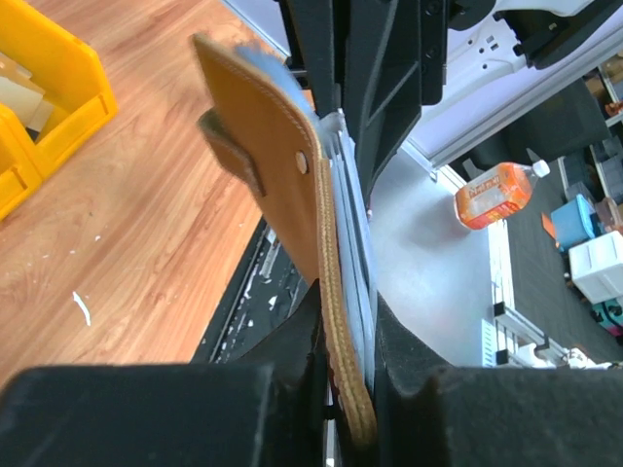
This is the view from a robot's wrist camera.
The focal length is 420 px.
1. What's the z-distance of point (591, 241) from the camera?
~143.1 in
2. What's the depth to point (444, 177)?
~37.6 in
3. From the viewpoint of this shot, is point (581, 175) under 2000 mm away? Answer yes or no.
No
